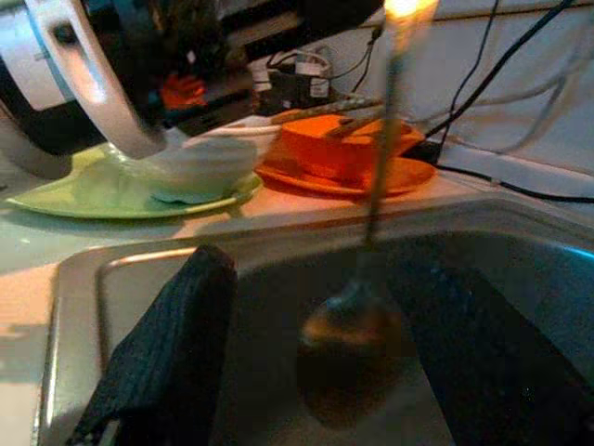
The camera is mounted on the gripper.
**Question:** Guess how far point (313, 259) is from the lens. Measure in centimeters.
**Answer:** Roughly 26.3 centimeters.

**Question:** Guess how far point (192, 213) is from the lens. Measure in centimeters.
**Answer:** Roughly 29.4 centimeters.

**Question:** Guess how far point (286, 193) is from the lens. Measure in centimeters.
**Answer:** Roughly 36.1 centimeters.

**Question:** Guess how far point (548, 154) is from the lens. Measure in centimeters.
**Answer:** Roughly 40.6 centimeters.

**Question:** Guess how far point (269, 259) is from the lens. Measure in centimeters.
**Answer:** Roughly 24.6 centimeters.

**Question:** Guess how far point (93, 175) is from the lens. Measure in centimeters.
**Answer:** Roughly 35.1 centimeters.

